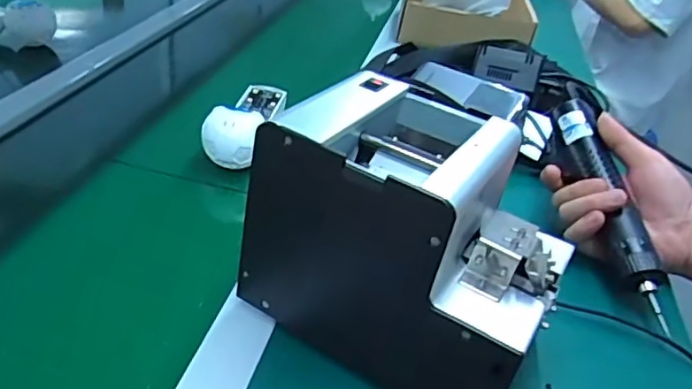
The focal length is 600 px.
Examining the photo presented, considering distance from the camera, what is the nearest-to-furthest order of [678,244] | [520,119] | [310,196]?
[310,196] → [678,244] → [520,119]

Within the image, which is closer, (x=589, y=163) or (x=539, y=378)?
(x=539, y=378)

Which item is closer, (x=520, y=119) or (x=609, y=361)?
(x=609, y=361)

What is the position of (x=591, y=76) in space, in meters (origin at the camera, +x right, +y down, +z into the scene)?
(0.570, -0.277, 1.469)

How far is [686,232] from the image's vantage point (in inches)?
20.41

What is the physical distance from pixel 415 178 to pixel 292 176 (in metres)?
0.08

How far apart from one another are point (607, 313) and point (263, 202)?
0.928 feet

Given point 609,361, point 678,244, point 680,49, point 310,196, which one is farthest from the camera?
point 680,49

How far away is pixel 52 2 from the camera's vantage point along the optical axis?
4.456ft

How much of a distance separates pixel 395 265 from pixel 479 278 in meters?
0.06

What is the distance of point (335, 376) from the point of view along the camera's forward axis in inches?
15.18

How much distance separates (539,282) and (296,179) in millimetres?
157

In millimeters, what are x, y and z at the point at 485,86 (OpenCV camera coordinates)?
(152, -120, 681)

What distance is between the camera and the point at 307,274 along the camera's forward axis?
0.38 meters

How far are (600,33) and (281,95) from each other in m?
0.99

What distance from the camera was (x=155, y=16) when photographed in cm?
154.8

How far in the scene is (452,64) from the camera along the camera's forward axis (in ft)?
2.37

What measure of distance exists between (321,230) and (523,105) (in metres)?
0.38

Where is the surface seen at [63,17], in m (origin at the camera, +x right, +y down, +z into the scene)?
(-0.680, -0.427, 1.393)

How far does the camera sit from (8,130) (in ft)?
1.97

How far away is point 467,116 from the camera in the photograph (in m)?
0.41

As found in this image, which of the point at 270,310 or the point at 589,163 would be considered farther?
the point at 589,163

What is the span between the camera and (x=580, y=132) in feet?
1.87
